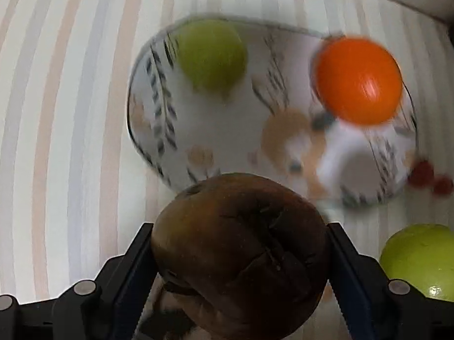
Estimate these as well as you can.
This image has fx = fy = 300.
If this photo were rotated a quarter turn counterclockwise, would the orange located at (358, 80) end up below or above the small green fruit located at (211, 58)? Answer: Above
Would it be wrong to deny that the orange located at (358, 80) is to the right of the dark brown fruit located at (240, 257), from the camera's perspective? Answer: Yes
